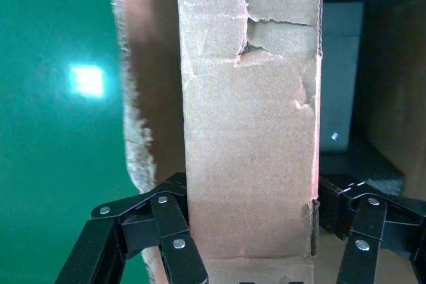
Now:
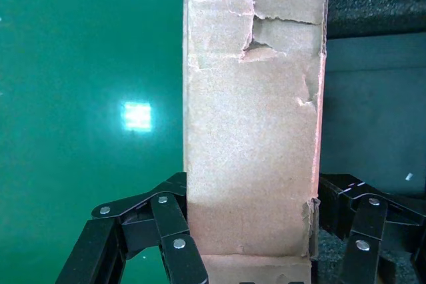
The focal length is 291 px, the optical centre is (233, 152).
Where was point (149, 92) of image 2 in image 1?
[95, 52]
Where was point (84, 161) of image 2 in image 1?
[31, 125]
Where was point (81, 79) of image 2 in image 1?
[20, 40]
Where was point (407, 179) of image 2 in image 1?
[333, 137]
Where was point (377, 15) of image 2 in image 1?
out of view
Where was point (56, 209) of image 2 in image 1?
[5, 174]
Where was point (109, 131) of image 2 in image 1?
[55, 95]
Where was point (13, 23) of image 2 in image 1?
out of view
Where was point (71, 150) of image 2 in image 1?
[16, 114]
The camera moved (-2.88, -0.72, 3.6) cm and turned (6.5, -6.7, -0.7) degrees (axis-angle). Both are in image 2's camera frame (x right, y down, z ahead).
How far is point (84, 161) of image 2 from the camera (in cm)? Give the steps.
In image 1: (31, 125)
Lens distortion: small
Corrected for the turn = (31, 125) rotated by (-6.5, 6.7, 0.7) degrees = (79, 157)
Disparity in x = 79 - 84 = -5 px, too small to triangulate
Depth by eye ~ 46.4 cm
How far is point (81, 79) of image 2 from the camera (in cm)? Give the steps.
In image 1: (20, 40)
Lens distortion: small
Corrected for the turn = (20, 40) rotated by (-6.5, 6.7, 0.7) degrees = (75, 81)
Disparity in x = 75 - 81 = -6 px, too small to triangulate
Depth by eye ~ 43.9 cm
